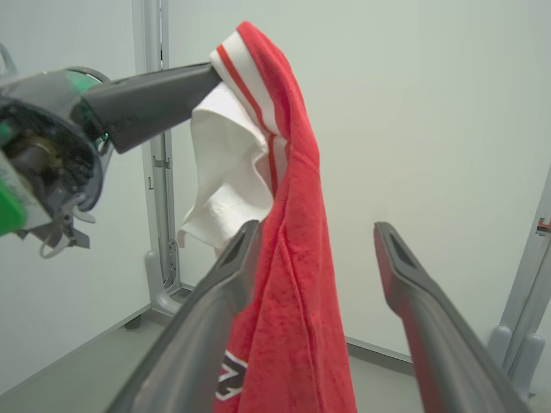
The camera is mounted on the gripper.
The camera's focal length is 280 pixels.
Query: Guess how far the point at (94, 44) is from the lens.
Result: 62.0 centimeters
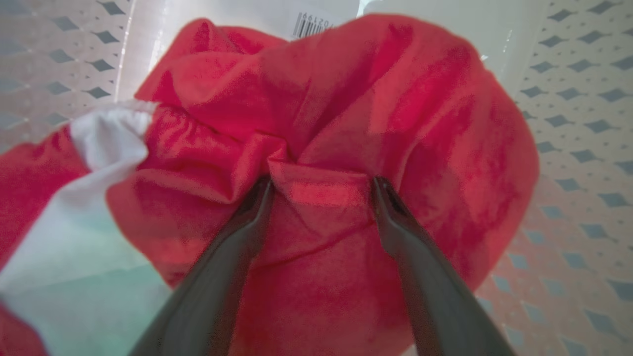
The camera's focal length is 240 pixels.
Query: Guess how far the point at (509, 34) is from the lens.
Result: 13.3 centimeters
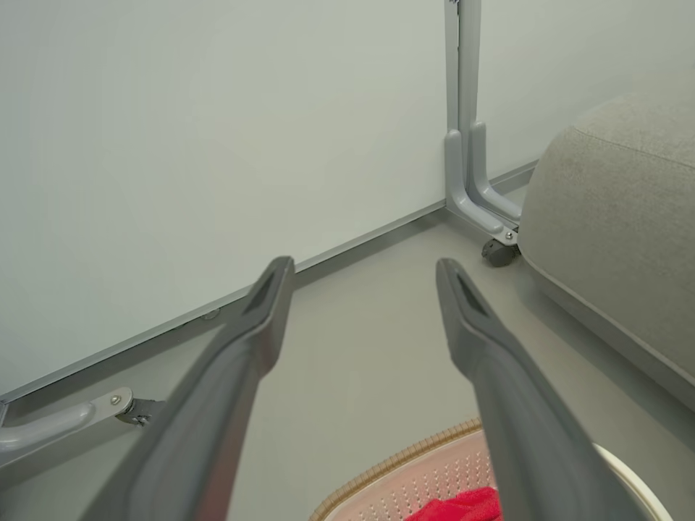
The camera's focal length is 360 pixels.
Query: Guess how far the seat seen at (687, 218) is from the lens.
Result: 33.9 centimeters
